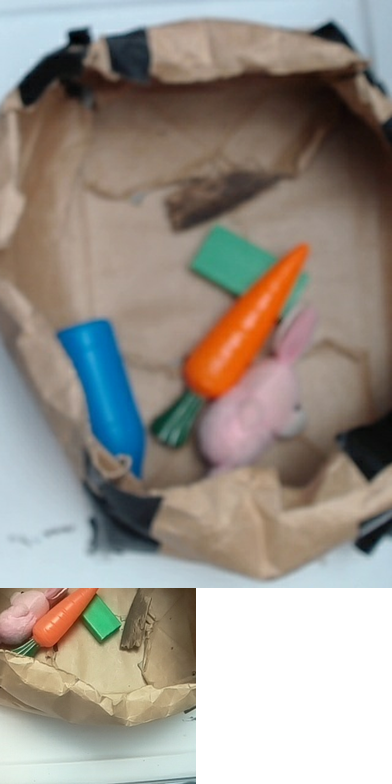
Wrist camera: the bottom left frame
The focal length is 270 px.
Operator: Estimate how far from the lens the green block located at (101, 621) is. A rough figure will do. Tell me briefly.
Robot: Close to 29 centimeters.
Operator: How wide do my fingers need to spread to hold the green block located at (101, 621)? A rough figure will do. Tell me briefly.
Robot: The green block located at (101, 621): about 4 centimeters.
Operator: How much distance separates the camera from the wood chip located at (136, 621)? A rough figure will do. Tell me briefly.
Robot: 28 centimeters.
